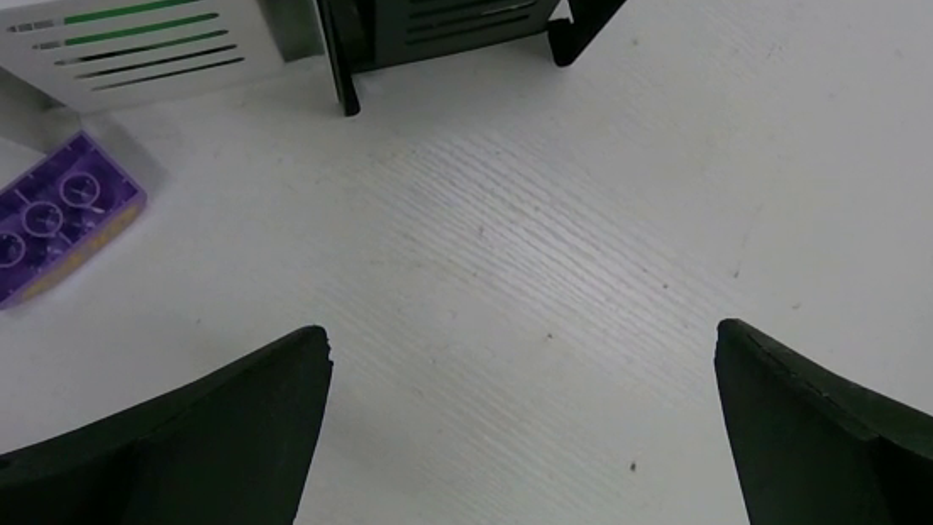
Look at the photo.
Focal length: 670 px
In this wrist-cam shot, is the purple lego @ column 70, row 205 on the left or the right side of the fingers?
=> Left
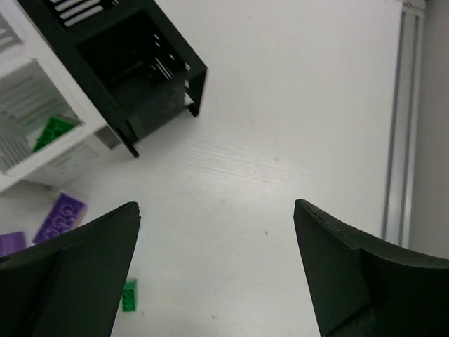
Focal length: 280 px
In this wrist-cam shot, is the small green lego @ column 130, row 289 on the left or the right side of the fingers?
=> Left
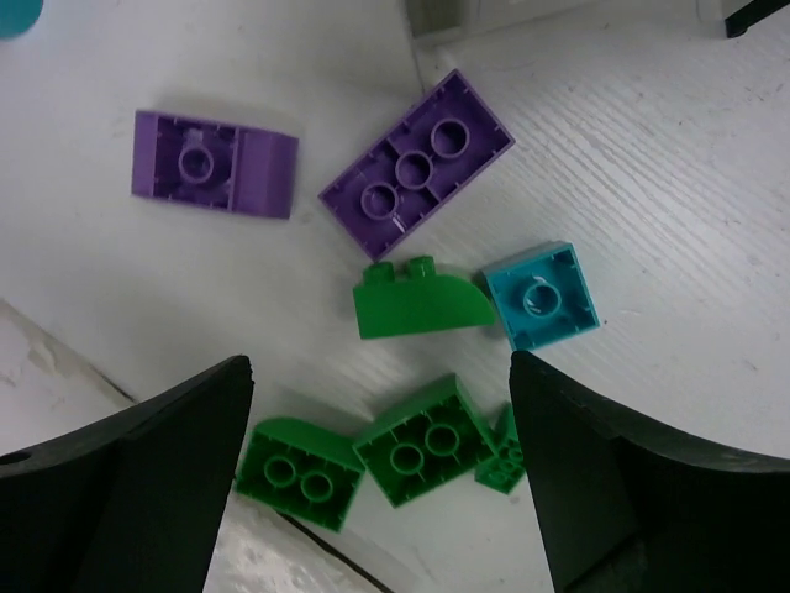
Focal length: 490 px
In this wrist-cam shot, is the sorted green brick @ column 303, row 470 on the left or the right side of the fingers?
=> Left
